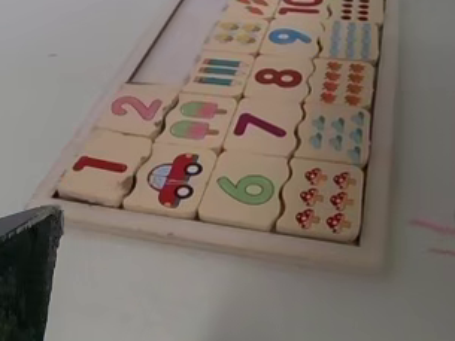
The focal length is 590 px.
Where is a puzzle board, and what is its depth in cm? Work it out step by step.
Position in the image: (252, 154)
Opposite edges: (93, 108), (392, 133)
Apparent span = sqrt((392 - 93)^2 + (133 - 108)^2) = 300 px
Real span ≈ 12.9 cm
Depth = focal length * real span / apparent span = 590 * 12.9 / 300 = 25.4 cm
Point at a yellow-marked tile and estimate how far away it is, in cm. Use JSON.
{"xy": [175, 173], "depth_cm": 22.7}
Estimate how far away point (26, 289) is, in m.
0.082
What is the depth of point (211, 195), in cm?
21.7
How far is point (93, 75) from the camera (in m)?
0.290
